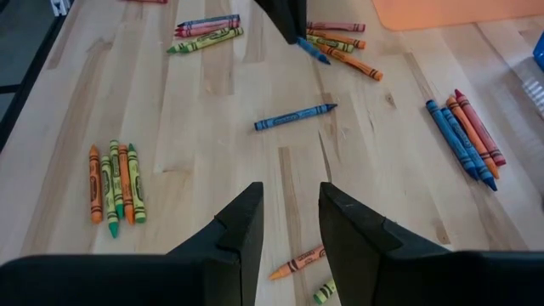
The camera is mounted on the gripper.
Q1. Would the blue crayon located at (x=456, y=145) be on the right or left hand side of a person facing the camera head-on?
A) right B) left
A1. B

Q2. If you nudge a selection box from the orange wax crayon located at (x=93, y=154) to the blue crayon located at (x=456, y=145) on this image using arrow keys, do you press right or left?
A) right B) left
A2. A

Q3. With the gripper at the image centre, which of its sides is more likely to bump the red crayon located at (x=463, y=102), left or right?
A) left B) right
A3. B

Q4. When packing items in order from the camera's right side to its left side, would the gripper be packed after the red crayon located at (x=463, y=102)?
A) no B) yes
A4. B

